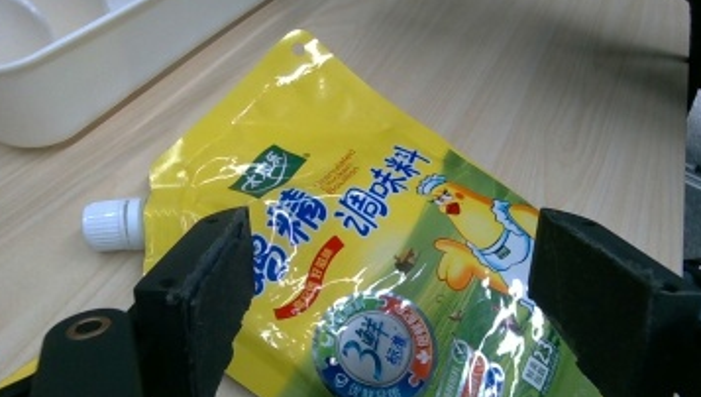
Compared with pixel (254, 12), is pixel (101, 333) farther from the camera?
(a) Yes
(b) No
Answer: (b) No
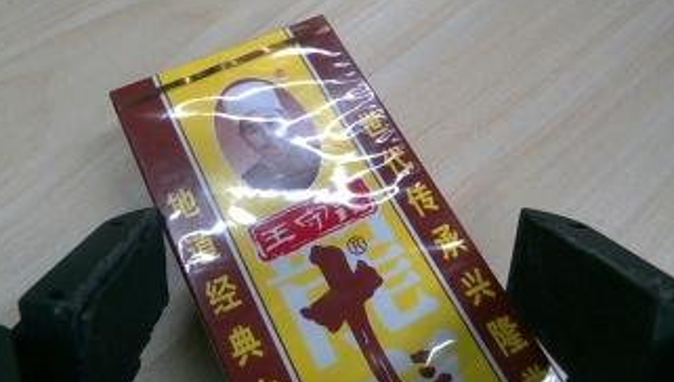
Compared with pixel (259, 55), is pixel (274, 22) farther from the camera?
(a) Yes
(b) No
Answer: (a) Yes
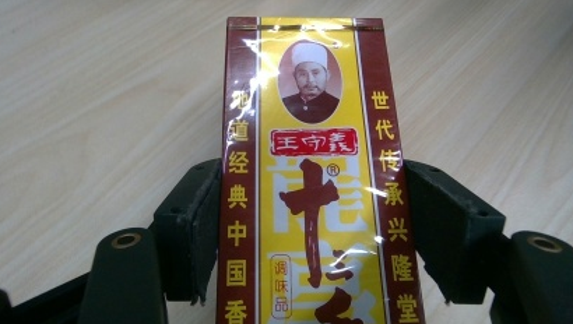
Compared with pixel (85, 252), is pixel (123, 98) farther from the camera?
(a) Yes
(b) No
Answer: (a) Yes
